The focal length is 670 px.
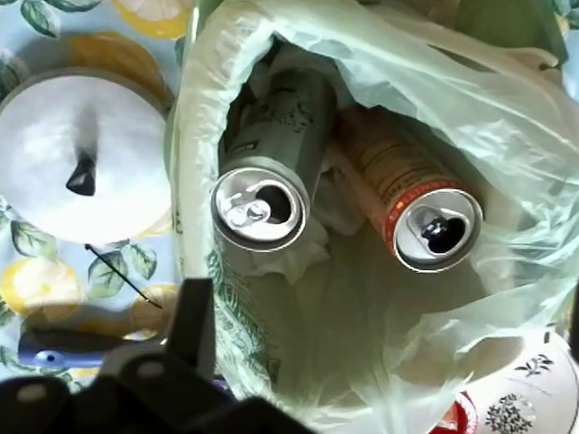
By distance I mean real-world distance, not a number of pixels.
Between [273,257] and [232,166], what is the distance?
0.151m

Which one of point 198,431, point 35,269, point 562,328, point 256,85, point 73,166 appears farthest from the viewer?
point 562,328

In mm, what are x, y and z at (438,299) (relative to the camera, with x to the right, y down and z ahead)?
(93, 52, 422)

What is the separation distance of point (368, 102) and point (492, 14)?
0.101 m

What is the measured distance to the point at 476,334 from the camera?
39.4 centimetres

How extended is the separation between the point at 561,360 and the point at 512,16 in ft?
1.364

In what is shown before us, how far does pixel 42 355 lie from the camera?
24.18 inches

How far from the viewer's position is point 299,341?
0.471 metres

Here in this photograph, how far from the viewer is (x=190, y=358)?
4.85 inches

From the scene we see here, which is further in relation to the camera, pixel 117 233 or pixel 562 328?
pixel 562 328

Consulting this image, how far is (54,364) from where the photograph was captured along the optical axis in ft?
2.035

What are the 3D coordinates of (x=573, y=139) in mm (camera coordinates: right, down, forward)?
(133, -36, 317)

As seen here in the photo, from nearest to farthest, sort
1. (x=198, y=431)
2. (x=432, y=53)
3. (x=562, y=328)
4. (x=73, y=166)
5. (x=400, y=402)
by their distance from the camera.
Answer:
(x=198, y=431) < (x=432, y=53) < (x=400, y=402) < (x=73, y=166) < (x=562, y=328)

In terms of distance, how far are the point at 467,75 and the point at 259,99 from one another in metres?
0.171

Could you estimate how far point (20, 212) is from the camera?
21.47 inches

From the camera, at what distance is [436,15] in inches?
20.24

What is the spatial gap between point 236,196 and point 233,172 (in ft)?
0.050

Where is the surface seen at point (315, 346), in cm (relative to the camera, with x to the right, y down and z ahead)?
(1.8, 9.0, 46.7)

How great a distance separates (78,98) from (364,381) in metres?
0.295

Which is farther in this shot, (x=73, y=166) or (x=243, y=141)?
(x=73, y=166)

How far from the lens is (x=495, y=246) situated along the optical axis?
0.369 metres

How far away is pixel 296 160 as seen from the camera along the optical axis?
36.1 centimetres

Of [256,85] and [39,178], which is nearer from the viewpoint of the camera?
[256,85]
